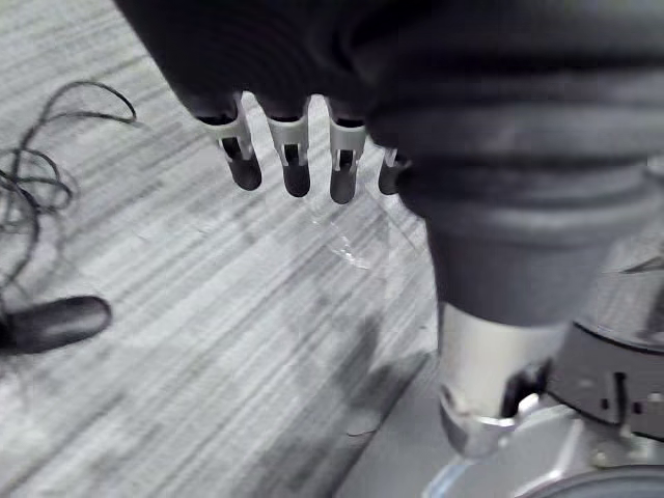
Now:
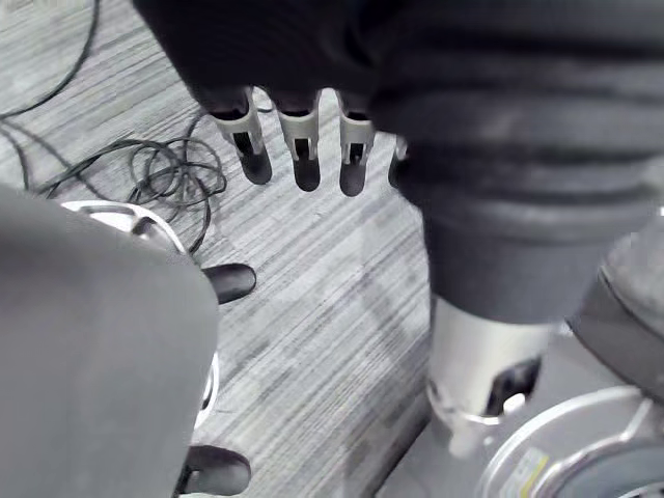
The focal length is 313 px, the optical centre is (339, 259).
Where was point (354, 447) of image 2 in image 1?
out of view
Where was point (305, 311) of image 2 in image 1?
[181, 350]
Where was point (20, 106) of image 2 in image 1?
out of view
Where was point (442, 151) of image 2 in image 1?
on the gripper
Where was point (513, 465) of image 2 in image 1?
out of view
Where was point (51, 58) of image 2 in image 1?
out of view
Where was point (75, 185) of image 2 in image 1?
out of view
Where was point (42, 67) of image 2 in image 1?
out of view
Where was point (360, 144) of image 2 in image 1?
moved
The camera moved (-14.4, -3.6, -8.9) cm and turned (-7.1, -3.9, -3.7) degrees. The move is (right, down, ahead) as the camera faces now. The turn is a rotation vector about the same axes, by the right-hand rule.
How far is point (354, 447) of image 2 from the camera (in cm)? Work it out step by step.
Match in image 1: out of view, so can't triangulate
Estimated depth ≈ 58.3 cm
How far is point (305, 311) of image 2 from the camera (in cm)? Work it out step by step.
Match in image 1: (181, 350)
Lens distortion: small
Corrected for the turn = (181, 350) rotated by (7.1, 3.9, 3.7) degrees = (206, 298)
Parallax in x = 206 - 305 = -99 px
Pixels from centre = 206 - 339 = -133 px
Depth = (focal length · move right - pixels from centre · move ahead) / parallax = (313 · (-14.4) - (-133) · (-8.9)) / (-99) = (-4507.2 - 1183.7) / (-99) = -5690.9 / (-99) = 57.5 cm
